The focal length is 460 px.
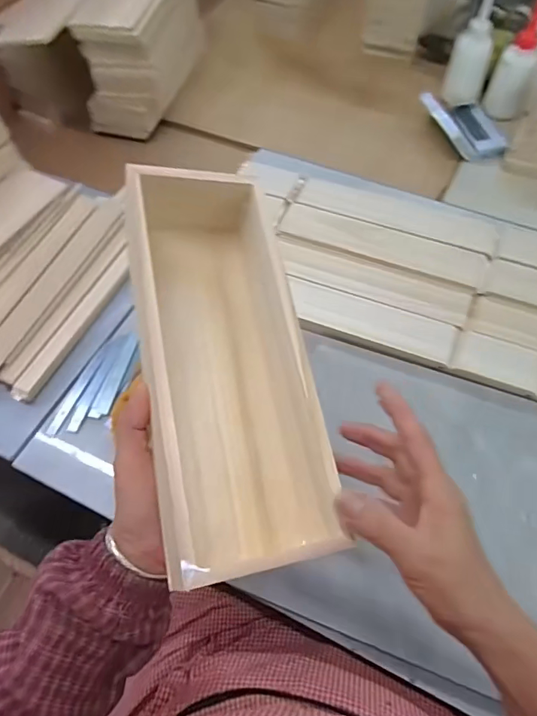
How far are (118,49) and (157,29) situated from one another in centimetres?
7.0

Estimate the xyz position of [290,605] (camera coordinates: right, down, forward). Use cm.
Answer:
(2.2, 24.3, 43.9)

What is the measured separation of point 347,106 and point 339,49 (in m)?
0.178

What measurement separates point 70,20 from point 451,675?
3.107ft

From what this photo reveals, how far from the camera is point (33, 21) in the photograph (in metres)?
0.722

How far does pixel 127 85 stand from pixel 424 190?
0.484m

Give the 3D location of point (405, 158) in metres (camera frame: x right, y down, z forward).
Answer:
(0.216, -0.311, 0.735)

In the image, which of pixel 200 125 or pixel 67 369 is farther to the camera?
pixel 200 125

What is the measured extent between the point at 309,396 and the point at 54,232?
47.6 cm

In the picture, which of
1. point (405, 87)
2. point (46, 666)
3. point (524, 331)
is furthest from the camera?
point (405, 87)

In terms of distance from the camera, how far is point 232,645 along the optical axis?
1.480 feet

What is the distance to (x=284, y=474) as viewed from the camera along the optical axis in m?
0.327

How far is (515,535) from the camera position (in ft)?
1.434

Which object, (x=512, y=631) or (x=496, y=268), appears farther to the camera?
(x=496, y=268)

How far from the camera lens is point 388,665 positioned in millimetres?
397

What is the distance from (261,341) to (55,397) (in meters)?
0.313

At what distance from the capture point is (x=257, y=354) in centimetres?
36.2

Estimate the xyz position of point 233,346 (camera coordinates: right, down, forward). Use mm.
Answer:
(-27, -8, 360)

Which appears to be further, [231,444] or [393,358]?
[393,358]

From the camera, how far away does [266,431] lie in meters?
0.338

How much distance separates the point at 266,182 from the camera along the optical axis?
66.9 centimetres

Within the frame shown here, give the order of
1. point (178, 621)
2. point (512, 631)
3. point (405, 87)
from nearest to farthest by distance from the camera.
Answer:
point (512, 631) < point (178, 621) < point (405, 87)

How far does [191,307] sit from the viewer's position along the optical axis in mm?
366
